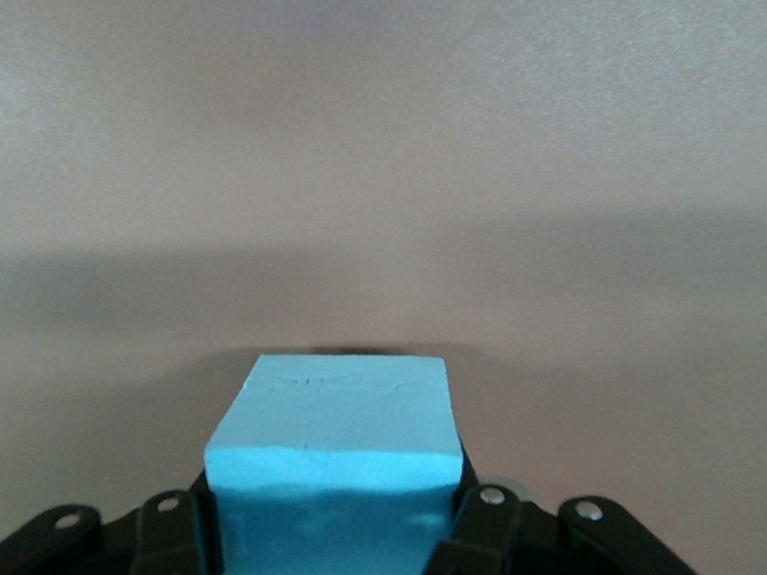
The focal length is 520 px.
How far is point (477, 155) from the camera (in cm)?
18.7
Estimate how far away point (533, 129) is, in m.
0.18
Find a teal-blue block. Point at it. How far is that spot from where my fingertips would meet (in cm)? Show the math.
Where the fingertips would meet: pixel (344, 445), depth ≈ 16.4 cm
Teal-blue block: pixel (332, 455), depth ≈ 11.4 cm
Ahead = object depth - fingertip depth = 11.4 - 16.4 = -5.0 cm
Right of the fingertips ≈ 0.0 cm
Down from the fingertips ≈ -1.6 cm
Straight-line distance = √(ahead² + right² + down²) = √((-5.0)² + 0.0² + (-1.6)²) = 5.2 cm
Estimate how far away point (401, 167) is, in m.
0.19
